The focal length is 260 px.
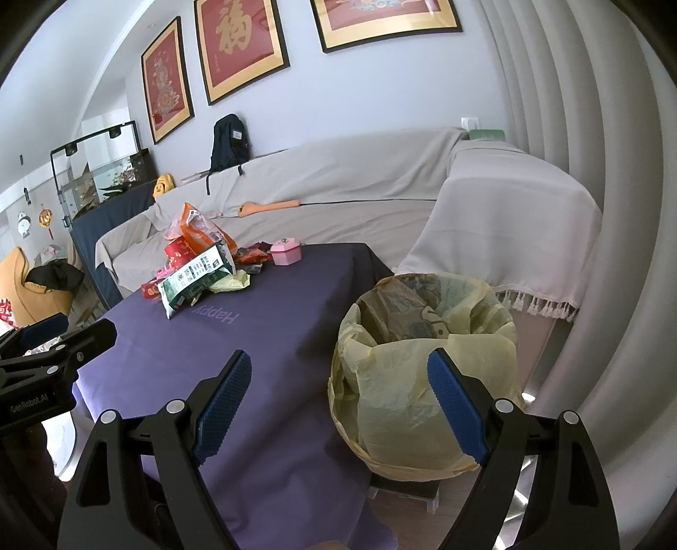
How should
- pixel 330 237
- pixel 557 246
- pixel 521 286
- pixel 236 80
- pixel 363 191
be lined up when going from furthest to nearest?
pixel 236 80
pixel 363 191
pixel 330 237
pixel 521 286
pixel 557 246

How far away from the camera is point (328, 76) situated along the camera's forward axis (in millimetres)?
1031

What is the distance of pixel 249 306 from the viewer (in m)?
0.40

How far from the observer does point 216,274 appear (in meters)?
0.44

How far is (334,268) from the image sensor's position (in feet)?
1.54

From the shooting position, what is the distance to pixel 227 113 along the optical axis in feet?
4.42

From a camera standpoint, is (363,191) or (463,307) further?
(363,191)

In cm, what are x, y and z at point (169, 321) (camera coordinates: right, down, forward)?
(-30.4, 6.6, 39.6)

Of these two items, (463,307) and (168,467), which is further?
(463,307)

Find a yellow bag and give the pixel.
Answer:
(423, 372)

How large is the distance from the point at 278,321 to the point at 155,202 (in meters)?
2.37

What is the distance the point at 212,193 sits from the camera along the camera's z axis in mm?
1443

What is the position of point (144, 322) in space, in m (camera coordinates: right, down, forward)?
(-0.385, 0.075, 0.409)

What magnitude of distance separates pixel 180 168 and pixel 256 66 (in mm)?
1131

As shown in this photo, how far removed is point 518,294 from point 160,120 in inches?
105.25

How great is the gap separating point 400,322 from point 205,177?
1.61m

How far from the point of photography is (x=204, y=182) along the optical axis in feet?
4.72

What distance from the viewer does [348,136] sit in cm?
99.4
